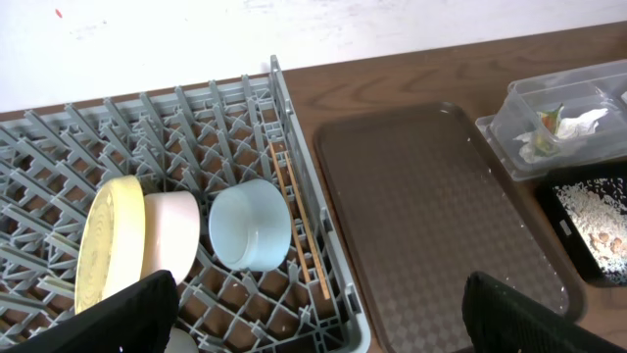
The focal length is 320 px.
end effector tip to the yellow plate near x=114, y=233 distance = 27.9 centimetres
end effector tip to the small white cup near x=249, y=214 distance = 27.9 centimetres
